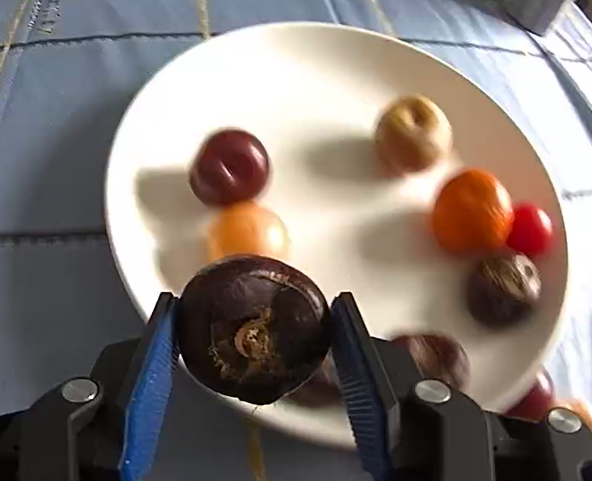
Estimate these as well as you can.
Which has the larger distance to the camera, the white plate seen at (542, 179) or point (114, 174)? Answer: white plate seen at (542, 179)
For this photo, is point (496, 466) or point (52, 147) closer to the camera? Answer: point (496, 466)
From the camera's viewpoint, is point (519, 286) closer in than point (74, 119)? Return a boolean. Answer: True
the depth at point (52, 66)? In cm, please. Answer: 26.7
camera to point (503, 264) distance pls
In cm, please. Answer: 21.9
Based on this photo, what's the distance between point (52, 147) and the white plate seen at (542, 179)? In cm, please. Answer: 30.2
